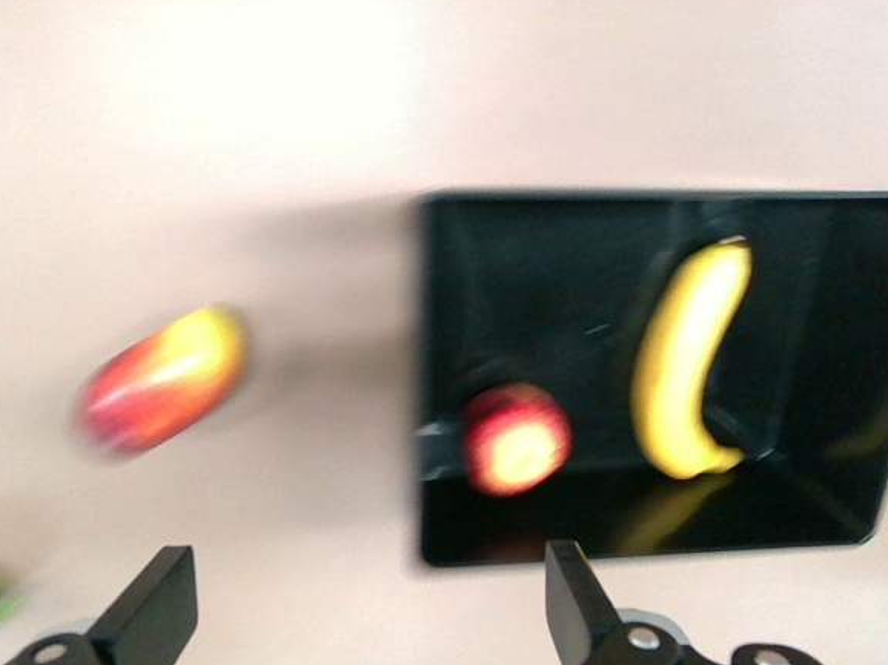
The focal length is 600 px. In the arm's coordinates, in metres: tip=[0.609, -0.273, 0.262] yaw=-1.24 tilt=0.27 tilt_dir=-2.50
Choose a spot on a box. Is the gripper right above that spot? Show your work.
Box: pixel (446, 312)
Going straight down, the gripper lands at: (362, 290)
Offset right in the image ≈ 0.059 m
Offset up in the image ≈ -0.019 m
Image right, in the arm's axes = (cos(yaw), sin(yaw)) = (cos(-1.24), sin(-1.24)) = (0.325, -0.946)
Image up, in the arm's axes = (-sin(yaw), cos(yaw)) = (0.946, 0.325)
Move = offset right × image right + offset up × image up = 0.059 × (0.325, -0.946) + (-0.019) × (0.946, 0.325) = (0.001, -0.062) m
Target = tip + move = (0.609, -0.273) + (0.001, -0.062) = (0.610, -0.335) m
Distance to move = √(0.001² + (-0.062)²) = 0.062 m
Lined up (within 0.02 m)? 0.062 ≥ 0.02, so no
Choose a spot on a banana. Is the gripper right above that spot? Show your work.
Banana: pixel (692, 361)
Going straight down, the gripper lands at: (362, 290)
Offset right in the image ≈ 0.232 m
Offset up in the image ≈ -0.054 m
Image right, in the arm's axes = (cos(yaw), sin(yaw)) = (cos(-1.24), sin(-1.24)) = (0.325, -0.946)
Image up, in the arm's axes = (-sin(yaw), cos(yaw)) = (0.946, 0.325)
Move = offset right × image right + offset up × image up = 0.232 × (0.325, -0.946) + (-0.054) × (0.946, 0.325) = (0.024, -0.237) m
Target = tip + move = (0.609, -0.273) + (0.024, -0.237) = (0.633, -0.510) m
Distance to move = √(0.024² + (-0.237)²) = 0.238 m
Lined up (within 0.02 m)? 0.238 ≥ 0.02, so no
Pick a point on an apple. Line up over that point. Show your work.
Apple: pixel (513, 440)
Going straight down, the gripper lands at: (362, 290)
Offset right in the image ≈ 0.099 m
Offset up in the image ≈ -0.099 m
Image right, in the arm's axes = (cos(yaw), sin(yaw)) = (cos(-1.24), sin(-1.24)) = (0.325, -0.946)
Image up, in the arm's axes = (-sin(yaw), cos(yaw)) = (0.946, 0.325)
Move = offset right × image right + offset up × image up = 0.099 × (0.325, -0.946) + (-0.099) × (0.946, 0.325) = (-0.061, -0.126) m
Target = tip + move = (0.609, -0.273) + (-0.061, -0.126) = (0.548, -0.399) m
Distance to move = √((-0.061)² + (-0.126)²) = 0.140 m
Lined up before moving (within 0.02 m)? 0.140 ≥ 0.02, so no
